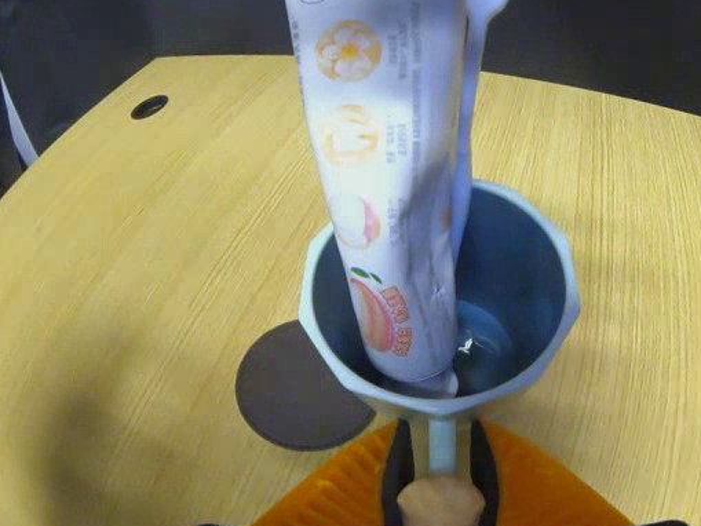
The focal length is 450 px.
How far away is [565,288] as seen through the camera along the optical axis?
110mm

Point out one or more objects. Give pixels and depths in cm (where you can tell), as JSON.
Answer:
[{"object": "cup", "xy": [540, 284]}, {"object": "coaster", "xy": [285, 390], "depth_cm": 20.5}, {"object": "toothpaste tube", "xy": [383, 145]}]

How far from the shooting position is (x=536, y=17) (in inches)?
12.57

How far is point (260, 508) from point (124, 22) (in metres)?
0.75

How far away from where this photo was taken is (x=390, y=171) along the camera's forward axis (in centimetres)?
9.7

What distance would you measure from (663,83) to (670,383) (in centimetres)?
33.0

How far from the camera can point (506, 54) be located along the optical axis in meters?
0.37

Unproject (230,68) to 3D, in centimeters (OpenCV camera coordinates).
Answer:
(-14.2, -23.9, 43.4)

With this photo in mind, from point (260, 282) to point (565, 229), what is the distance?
0.585 ft

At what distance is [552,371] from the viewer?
18.5 cm

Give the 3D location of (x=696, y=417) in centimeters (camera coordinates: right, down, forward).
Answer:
(15.7, 8.9, 14.9)

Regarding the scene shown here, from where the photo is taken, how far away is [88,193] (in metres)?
0.34

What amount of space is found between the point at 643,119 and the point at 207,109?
0.39m

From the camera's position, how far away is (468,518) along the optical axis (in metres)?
0.08

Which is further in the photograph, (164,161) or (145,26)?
(145,26)

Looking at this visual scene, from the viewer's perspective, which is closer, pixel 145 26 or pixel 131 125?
pixel 131 125

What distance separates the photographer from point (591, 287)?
0.21 m

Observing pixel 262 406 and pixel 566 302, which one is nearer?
pixel 566 302
